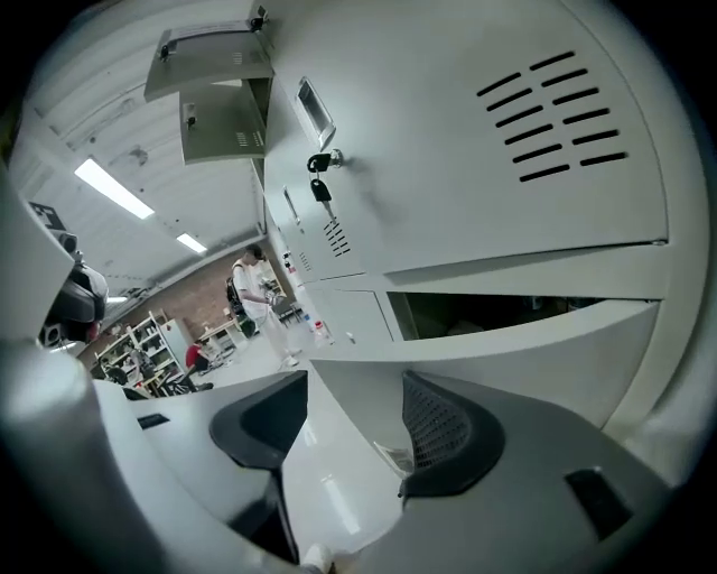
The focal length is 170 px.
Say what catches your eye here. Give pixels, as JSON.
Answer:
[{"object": "higher door", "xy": [219, 117]}, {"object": "door panel", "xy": [504, 336]}]

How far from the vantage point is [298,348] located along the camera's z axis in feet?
8.433

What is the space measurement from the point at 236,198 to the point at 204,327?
3.531 metres

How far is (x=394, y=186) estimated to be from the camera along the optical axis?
13.4 cm

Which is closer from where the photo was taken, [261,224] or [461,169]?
[461,169]

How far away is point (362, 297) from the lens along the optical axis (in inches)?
12.17

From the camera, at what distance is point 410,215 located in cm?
13.7

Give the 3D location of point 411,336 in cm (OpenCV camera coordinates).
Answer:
(9.0, 7.5, 25.9)

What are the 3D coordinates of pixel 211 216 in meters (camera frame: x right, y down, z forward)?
(-2.884, -1.458, 2.606)

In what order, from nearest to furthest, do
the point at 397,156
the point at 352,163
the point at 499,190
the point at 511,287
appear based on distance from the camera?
the point at 499,190 < the point at 511,287 < the point at 397,156 < the point at 352,163

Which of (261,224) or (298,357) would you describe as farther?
(261,224)

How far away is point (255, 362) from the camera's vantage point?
8.415 ft

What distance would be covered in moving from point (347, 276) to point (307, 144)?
0.243 m

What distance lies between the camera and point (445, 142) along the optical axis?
8.4 centimetres

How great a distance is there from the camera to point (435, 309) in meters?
0.305

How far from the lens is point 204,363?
2.775m

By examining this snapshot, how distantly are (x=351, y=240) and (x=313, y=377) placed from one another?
5.889 ft

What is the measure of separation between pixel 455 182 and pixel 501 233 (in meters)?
0.046
